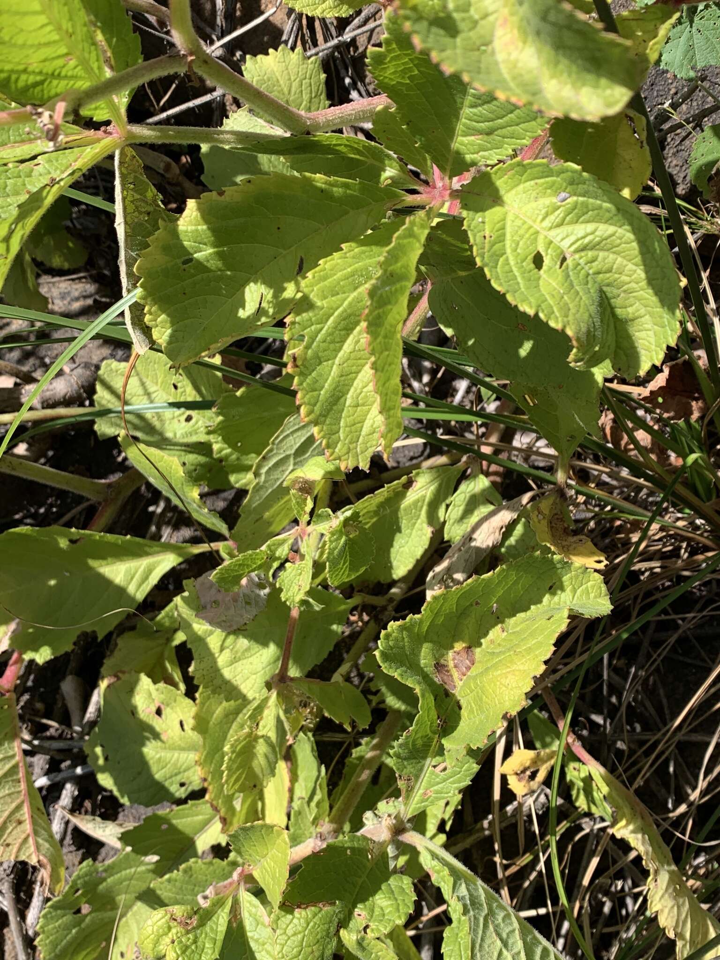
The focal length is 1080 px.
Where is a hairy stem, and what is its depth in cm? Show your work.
Pixel: (196, 135)
Edge pixels: (127, 133), (281, 137)
Size in the image = √((281 - 127)² + (137 - 133)²) = 154 px
True size ≈ 4.2 cm
Depth = focal length · true size / size in the image = 1080 · 4.2 / 154 = 29.5 cm
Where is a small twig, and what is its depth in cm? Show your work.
Pixel: (362, 775)
Edge pixels: (328, 837), (397, 711)
Size in the image = √((397 - 328)² + (837 - 711)²) = 144 px
True size ≈ 5.5 cm
Depth = focal length · true size / size in the image = 1080 · 5.5 / 144 = 41.2 cm
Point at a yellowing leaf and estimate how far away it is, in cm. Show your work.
Pixel: (576, 260)
Edge pixels: (478, 174), (666, 345)
Size in the image = √((666 - 478)² + (345 - 174)²) = 254 px
True size ≈ 6.8 cm
Depth = focal length · true size / size in the image = 1080 · 6.8 / 254 = 28.9 cm
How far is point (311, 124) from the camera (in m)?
0.314
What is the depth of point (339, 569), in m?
0.369
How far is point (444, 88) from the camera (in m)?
0.296
